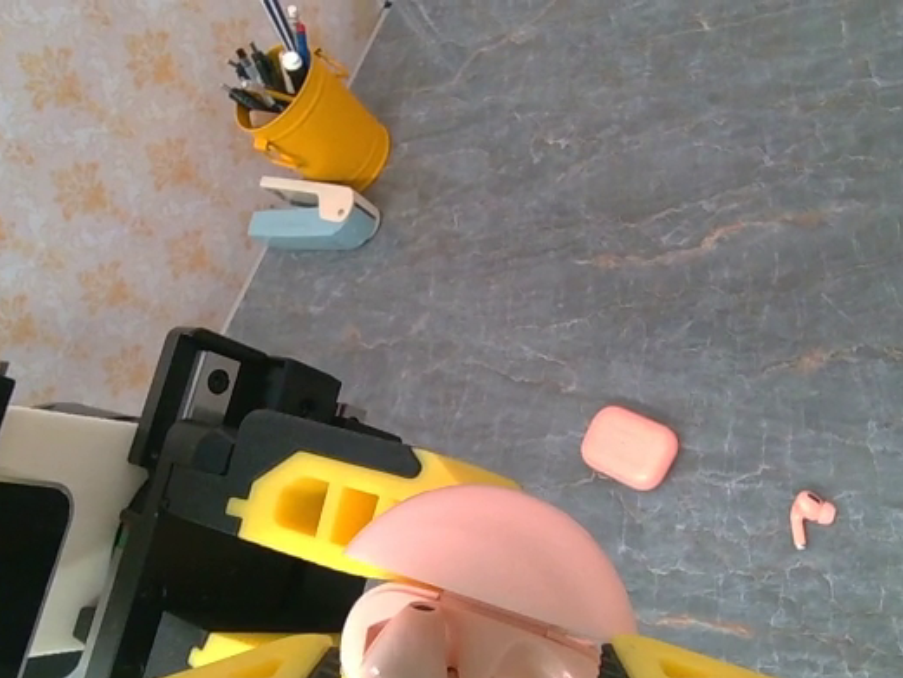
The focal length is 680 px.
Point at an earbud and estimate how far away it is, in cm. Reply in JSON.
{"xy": [408, 675], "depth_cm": 10.4}
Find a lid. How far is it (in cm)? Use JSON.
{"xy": [491, 545], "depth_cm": 11.0}
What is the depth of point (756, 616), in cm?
38.7
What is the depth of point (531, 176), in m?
0.569
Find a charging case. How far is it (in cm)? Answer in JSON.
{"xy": [531, 597], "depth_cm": 10.7}
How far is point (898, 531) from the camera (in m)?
0.366
